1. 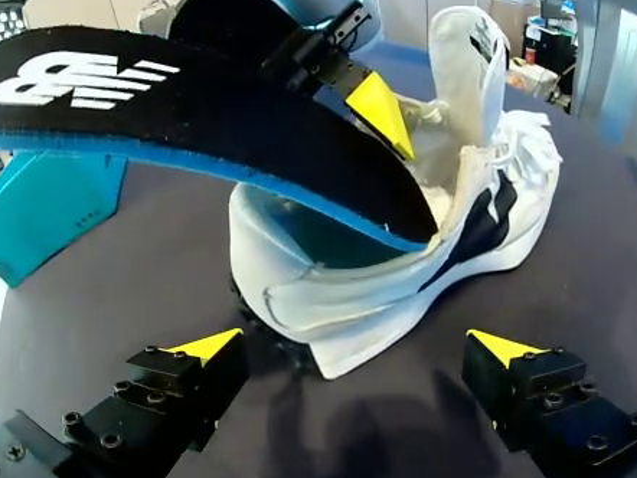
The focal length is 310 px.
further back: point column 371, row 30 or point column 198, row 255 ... point column 198, row 255
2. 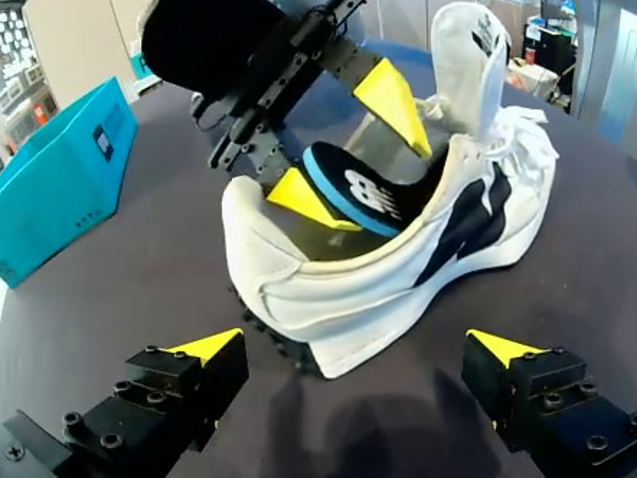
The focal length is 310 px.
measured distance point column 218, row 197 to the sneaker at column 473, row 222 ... 26.6 cm
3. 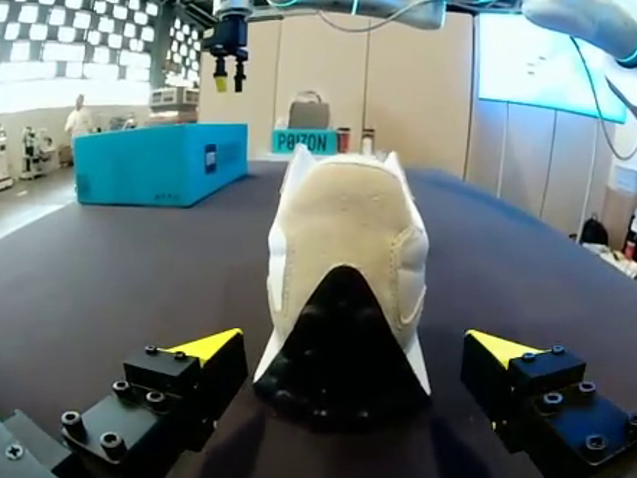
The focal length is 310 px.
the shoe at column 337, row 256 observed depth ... 10.9 cm
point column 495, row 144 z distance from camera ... 195.2 cm
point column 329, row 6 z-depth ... 61.2 cm
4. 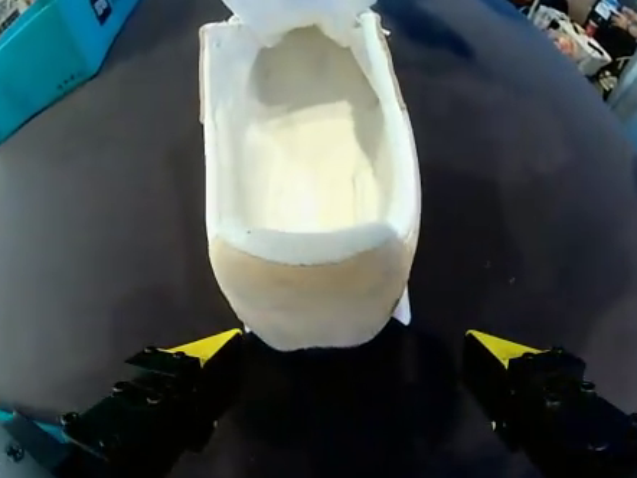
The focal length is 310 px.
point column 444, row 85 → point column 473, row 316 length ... 20.1 cm
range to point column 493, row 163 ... 20.2 cm
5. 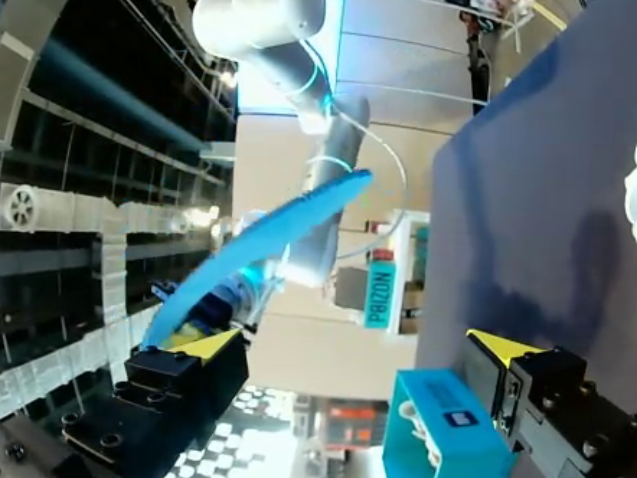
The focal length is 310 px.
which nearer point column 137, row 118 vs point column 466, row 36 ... point column 466, row 36
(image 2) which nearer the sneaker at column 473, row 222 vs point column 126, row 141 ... the sneaker at column 473, row 222
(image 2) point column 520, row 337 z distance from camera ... 16.3 cm
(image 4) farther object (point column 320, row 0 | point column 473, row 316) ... point column 473, row 316
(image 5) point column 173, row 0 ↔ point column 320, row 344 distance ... 618.6 cm
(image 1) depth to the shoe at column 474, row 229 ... 15.8 cm
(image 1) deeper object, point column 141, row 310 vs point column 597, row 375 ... point column 141, row 310
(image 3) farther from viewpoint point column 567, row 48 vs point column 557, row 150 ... point column 557, row 150
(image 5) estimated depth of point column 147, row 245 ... 533.3 cm
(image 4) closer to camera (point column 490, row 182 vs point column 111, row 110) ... point column 490, row 182
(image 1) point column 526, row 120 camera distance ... 16.3 cm
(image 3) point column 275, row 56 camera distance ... 222.2 cm
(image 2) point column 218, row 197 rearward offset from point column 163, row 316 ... 9.0 cm
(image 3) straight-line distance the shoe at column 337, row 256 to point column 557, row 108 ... 203.6 cm
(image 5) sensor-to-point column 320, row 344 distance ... 251.8 cm
